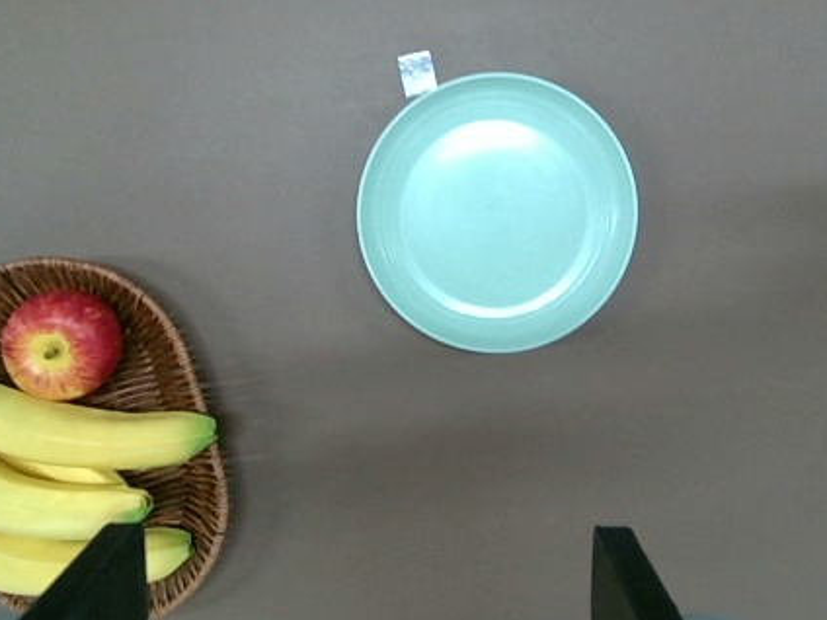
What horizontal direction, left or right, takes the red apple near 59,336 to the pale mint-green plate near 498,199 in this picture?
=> right
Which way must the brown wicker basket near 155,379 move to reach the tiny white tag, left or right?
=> right
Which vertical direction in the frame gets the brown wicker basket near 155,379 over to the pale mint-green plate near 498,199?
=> up
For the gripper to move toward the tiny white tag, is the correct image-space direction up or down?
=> up
